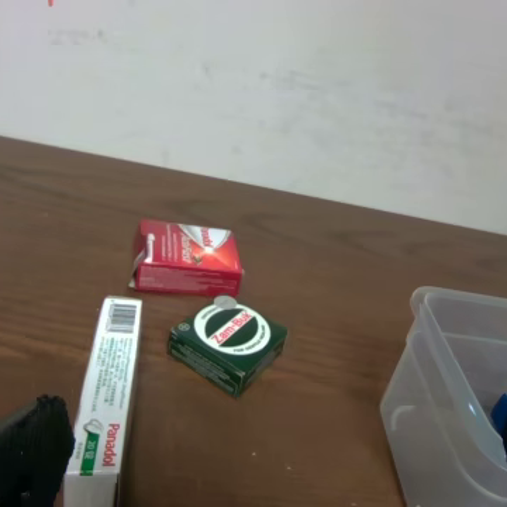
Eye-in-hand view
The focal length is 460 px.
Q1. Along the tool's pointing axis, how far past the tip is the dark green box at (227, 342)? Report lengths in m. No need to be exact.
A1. Around 0.19m.

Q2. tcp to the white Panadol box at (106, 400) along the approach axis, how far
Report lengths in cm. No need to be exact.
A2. Around 10cm.

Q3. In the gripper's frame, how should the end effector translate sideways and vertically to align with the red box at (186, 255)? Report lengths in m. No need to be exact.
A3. Left 0.08m and down 0.10m.

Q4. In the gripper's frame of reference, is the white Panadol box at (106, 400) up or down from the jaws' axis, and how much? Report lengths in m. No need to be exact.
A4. Down 0.09m.

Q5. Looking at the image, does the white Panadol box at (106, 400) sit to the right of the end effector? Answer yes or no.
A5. No.

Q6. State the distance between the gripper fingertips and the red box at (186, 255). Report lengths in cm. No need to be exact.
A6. Around 30cm.

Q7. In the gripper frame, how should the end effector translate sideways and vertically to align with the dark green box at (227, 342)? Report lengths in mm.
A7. Left 34mm and down 123mm.

